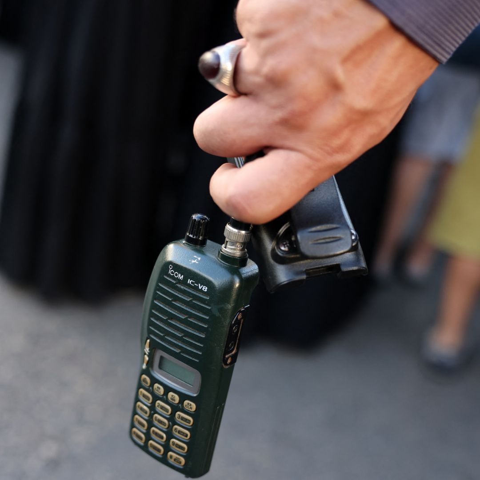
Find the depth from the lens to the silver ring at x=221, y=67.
~0.492 m.
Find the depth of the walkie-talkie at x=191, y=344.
~0.580 m.
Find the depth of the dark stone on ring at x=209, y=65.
~0.493 m.
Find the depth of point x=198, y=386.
~0.590 m.
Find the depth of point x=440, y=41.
~0.491 m.
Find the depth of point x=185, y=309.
~0.580 m.
